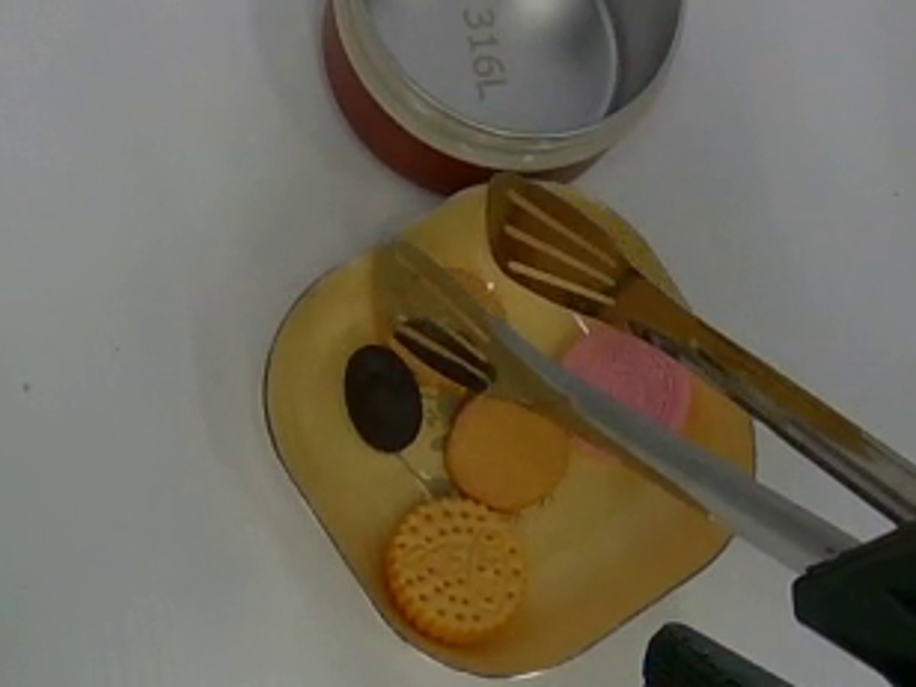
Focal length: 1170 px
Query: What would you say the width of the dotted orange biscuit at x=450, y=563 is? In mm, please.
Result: 46 mm.
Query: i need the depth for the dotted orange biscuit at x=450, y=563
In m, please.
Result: 0.373 m.
